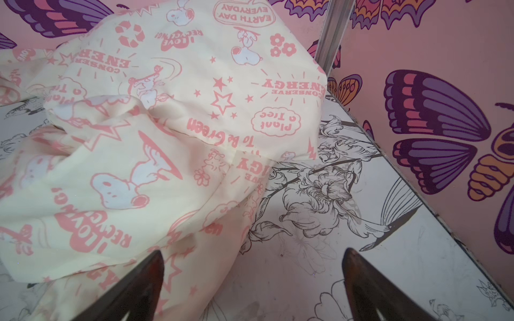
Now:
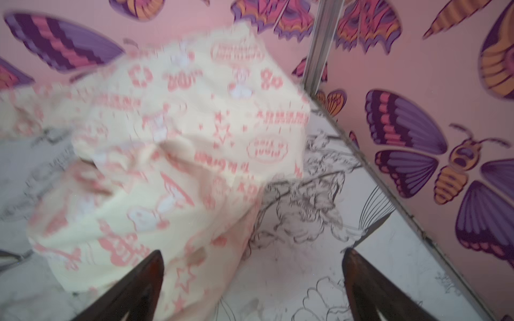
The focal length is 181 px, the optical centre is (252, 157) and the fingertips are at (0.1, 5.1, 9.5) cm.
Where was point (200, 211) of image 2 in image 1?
[190, 186]
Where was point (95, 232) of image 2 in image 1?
[48, 205]
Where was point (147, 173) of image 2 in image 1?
[121, 130]
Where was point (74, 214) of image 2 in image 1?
[21, 179]
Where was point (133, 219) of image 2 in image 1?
[100, 190]
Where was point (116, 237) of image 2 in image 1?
[79, 215]
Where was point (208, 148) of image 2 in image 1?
[205, 117]
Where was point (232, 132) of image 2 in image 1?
[235, 102]
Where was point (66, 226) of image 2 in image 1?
[10, 194]
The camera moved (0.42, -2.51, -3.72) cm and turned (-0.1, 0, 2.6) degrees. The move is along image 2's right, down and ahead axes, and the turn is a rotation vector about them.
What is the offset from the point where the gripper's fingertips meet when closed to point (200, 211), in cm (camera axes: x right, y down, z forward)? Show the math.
In image 1: (190, 186)
Lens distortion: small, but non-square pixels can throw off triangulation
Estimated depth: about 17.1 cm
Right of the camera: about -4.9 cm
Down from the camera: about 4.7 cm
From the fingertips = (right, down, depth) - fingertips = (-4.9, 4.7, 17.1) - (0.1, 5.1, 9.5) = (-5.0, -0.4, 7.6) cm
Between the fingers? no
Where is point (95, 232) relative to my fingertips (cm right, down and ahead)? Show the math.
In image 1: (48, 205)
Lens distortion: small
With the camera's turn undone = (48, 205) rotated by (0.1, 0, -2.6) degrees = (50, 214)
Parallax in x = 50 - 95 = -45 px
Pixels from centre = 50 - 252 = -202 px
Depth = (focal length * move right - pixels from centre * move ahead) / parallax = (181 * 0.42 - (-202) * (-3.72)) / (-45) = (76.02 - 751.44) / (-45) = -675.42 / (-45) = 15.0 cm
Right of the camera: about -13.1 cm
Down from the camera: about 5.8 cm
From the fingertips = (right, down, depth) - fingertips = (-13.1, 5.8, 15.0) - (0.1, 5.1, 9.5) = (-13.2, 0.7, 5.5) cm
Between the fingers? no
